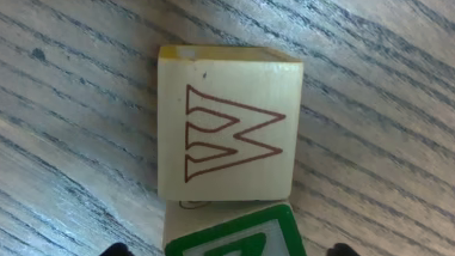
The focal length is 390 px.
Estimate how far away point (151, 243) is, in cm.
11.9
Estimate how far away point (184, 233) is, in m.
0.085
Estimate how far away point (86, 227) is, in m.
0.115
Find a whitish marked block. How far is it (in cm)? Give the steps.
Location: (229, 87)
Opposite edges: (158, 123), (296, 123)
Size in the image = 296 - 158 = 138 px
True size ≈ 2.8 cm
Distance from the camera = focal length * true size / size in the image = 390 * 2.8 / 138 = 7.9 cm
